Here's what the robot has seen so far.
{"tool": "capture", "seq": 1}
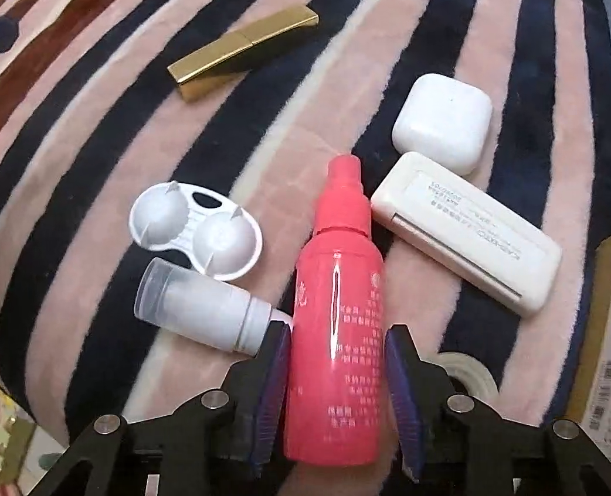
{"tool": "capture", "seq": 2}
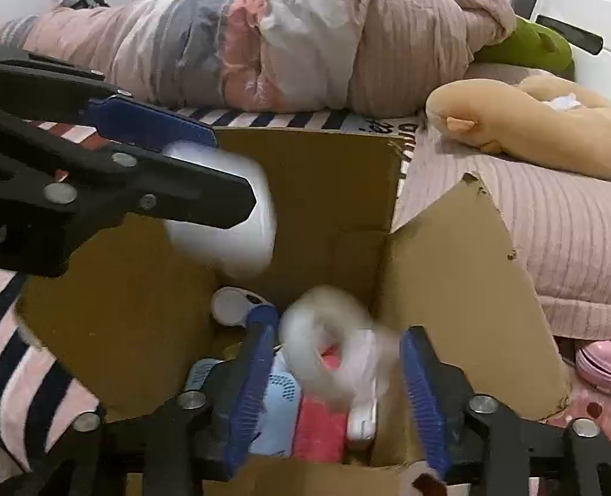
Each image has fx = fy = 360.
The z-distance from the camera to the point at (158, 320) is 20.3 centimeters.
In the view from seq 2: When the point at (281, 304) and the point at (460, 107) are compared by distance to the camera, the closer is the point at (281, 304).
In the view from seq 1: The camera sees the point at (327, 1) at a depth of 19.7 centimeters.
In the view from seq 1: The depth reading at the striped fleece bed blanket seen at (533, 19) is 19.1 centimeters.
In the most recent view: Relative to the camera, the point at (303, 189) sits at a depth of 21.9 centimeters.
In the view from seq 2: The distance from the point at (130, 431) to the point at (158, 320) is 14.0 centimeters.
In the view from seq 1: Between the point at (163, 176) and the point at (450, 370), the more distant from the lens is the point at (163, 176).
